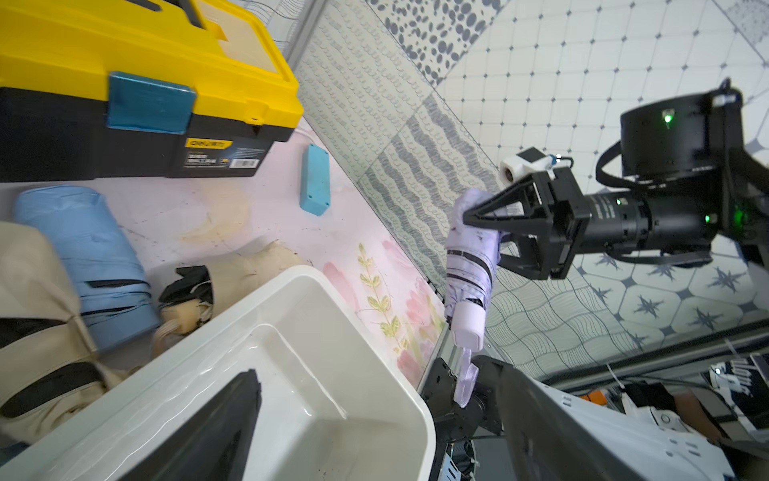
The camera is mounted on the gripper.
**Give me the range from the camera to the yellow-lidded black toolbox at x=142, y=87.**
Approximately 9.8 inches

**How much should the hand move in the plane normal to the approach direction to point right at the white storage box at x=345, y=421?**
Left by 1.6 inches, down by 9.7 inches

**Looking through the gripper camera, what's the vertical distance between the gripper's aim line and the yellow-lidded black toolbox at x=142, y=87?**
Up by 3.5 inches

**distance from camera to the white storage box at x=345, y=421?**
Approximately 12.7 inches

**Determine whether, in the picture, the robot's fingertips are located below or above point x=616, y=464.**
Above

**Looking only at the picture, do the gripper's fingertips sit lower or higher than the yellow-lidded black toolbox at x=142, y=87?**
Lower

